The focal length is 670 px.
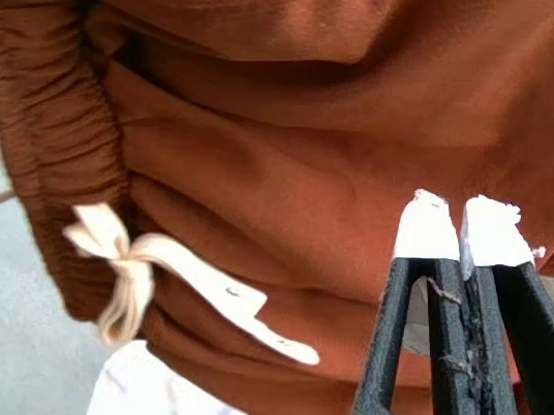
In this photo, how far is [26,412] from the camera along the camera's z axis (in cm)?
94.6

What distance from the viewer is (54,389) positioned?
954mm

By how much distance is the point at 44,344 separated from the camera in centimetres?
99.0

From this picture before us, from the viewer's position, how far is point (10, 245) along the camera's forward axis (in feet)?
3.55

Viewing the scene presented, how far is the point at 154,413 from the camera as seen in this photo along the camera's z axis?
54.1 centimetres
